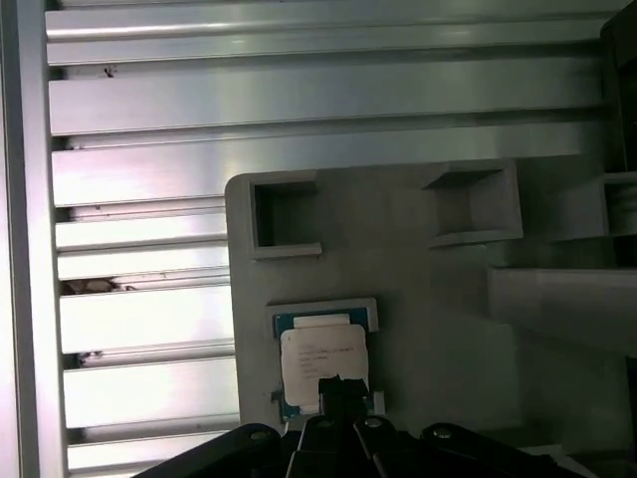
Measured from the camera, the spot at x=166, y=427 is 213 mm away.
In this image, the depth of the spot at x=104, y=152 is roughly 216 mm.
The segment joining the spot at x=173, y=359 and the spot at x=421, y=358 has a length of 135 mm.
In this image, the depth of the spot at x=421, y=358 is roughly 214 mm.
